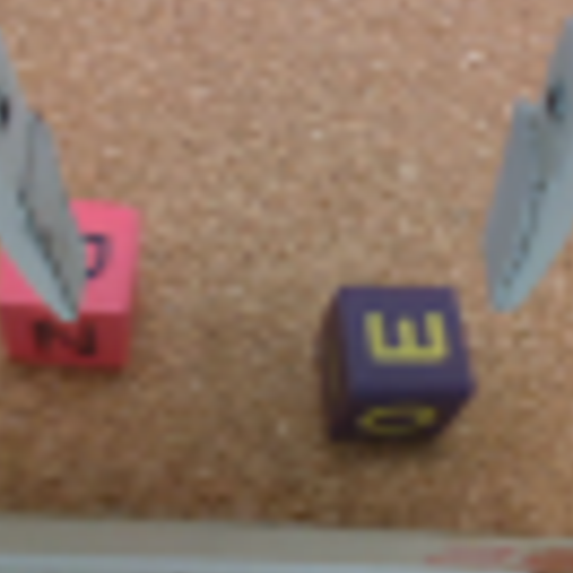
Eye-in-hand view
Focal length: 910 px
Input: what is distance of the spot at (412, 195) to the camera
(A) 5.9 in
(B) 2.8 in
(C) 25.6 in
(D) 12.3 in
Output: (D)
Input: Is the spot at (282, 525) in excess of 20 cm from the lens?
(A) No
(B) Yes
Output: (B)
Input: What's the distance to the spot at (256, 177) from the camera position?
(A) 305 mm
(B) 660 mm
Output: (A)
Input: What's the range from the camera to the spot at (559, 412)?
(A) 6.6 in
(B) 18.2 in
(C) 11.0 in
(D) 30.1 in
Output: (C)
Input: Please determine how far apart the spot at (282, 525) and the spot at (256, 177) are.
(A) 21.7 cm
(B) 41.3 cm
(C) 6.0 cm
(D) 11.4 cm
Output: (D)
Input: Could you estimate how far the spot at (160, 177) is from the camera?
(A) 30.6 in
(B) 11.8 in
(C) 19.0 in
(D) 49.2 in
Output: (B)
